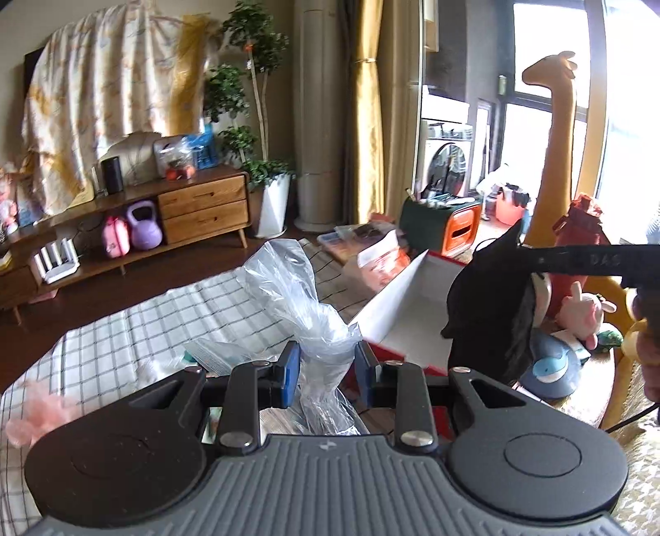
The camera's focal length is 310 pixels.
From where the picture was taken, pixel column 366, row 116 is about 1.60 metres away.
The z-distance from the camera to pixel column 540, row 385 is 0.39 metres.
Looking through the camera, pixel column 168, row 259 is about 1.71 metres away.
